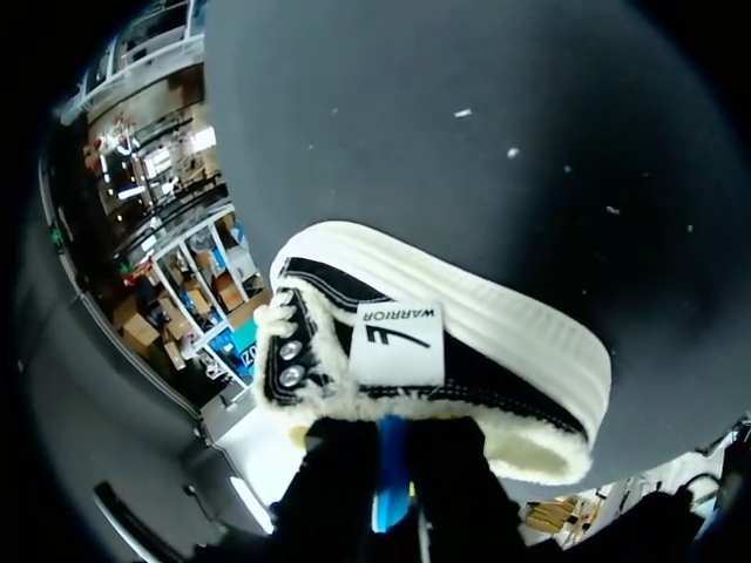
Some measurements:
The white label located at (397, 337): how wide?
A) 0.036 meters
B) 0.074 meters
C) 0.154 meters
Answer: A)
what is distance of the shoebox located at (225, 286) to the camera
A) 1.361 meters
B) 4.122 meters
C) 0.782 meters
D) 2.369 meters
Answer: D)
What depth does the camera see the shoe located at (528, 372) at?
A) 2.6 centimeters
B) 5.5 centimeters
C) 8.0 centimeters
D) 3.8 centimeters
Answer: C)
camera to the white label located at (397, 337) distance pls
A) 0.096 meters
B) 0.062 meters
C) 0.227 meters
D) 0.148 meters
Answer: A)
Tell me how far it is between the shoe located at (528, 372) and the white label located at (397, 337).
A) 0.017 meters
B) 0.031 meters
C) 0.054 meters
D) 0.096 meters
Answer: C)
